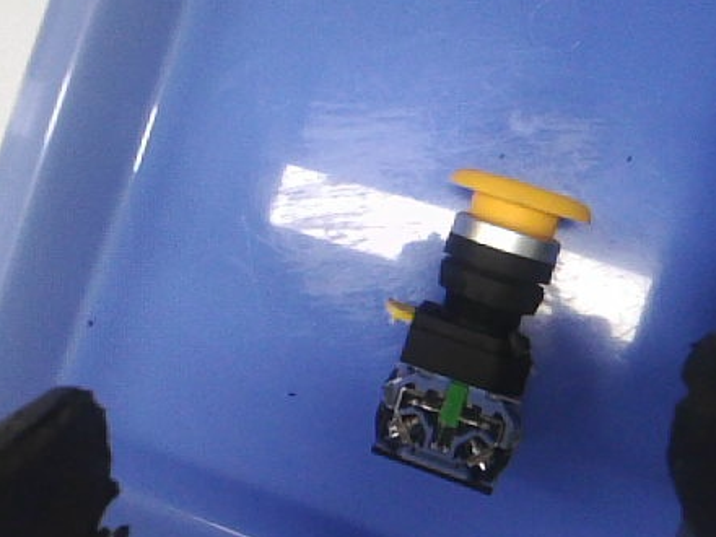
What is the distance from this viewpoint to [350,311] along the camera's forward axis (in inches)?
9.38

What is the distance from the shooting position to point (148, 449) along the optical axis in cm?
24.6

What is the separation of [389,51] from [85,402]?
163 mm

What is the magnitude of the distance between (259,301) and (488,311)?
0.073 meters

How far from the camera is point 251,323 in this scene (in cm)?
24.2

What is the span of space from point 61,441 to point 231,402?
147 mm

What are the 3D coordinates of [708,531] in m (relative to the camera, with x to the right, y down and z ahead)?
(0.045, 0.034, 0.102)

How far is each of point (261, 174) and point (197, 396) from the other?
0.069m

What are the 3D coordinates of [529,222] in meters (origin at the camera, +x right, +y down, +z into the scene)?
(0.044, -0.012, 0.200)

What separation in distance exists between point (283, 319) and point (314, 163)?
48 mm

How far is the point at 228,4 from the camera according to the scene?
24.6 cm

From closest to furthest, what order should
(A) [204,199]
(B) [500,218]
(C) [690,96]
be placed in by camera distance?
(B) [500,218]
(C) [690,96]
(A) [204,199]

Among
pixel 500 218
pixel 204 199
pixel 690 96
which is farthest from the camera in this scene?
pixel 204 199

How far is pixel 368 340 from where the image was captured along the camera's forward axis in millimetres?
237

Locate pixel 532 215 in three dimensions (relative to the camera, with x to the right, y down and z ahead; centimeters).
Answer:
(4.4, -1.3, 20.0)

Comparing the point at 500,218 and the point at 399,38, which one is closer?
the point at 500,218

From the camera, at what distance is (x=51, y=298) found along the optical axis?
0.238 metres

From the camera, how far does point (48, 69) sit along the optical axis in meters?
0.224

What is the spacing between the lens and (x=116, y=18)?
0.227 meters

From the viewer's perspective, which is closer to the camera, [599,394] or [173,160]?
[599,394]

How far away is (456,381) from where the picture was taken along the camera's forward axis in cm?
20.5

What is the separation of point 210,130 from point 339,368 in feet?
0.270

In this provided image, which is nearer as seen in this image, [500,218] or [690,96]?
[500,218]
